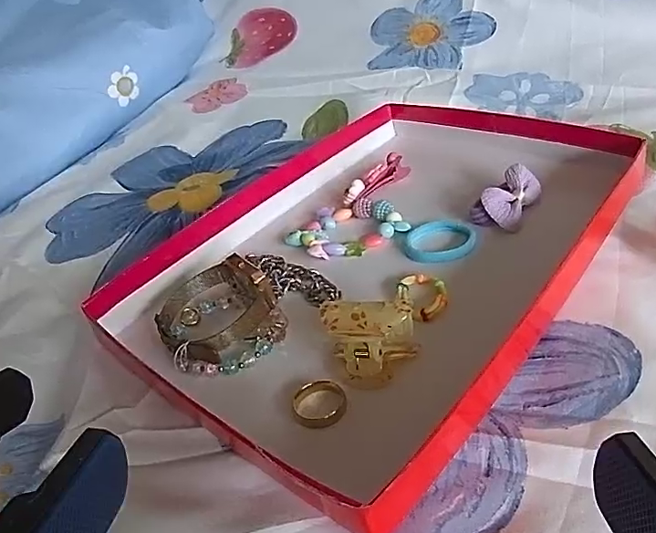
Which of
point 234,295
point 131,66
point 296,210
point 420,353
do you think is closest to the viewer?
point 420,353

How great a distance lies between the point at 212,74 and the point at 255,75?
86mm

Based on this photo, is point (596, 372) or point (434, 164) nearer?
point (596, 372)

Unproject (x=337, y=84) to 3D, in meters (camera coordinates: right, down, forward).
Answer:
(0.009, -0.199, 0.594)

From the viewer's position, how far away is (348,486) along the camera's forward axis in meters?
0.195

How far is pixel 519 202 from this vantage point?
31.0 cm

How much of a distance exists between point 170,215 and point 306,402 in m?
0.258

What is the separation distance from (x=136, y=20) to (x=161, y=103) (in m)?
0.132

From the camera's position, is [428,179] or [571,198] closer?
[571,198]

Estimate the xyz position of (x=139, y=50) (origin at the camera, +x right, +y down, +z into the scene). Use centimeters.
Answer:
(-25.0, -28.2, 67.0)

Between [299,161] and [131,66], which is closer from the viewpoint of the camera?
[299,161]

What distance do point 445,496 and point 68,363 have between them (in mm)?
236

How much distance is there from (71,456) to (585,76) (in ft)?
1.775

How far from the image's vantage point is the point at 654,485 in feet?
0.261

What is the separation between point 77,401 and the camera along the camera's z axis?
264 millimetres

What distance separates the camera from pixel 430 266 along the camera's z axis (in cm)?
29.6

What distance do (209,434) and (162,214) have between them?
0.839 ft

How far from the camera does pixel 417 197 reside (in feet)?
1.176

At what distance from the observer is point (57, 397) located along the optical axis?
0.937 feet

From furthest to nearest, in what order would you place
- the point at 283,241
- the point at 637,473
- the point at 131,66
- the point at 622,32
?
the point at 131,66, the point at 622,32, the point at 283,241, the point at 637,473

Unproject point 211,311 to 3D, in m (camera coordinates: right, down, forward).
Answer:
(-0.065, 0.025, 0.306)

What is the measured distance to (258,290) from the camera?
273mm

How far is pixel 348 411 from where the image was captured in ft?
0.746
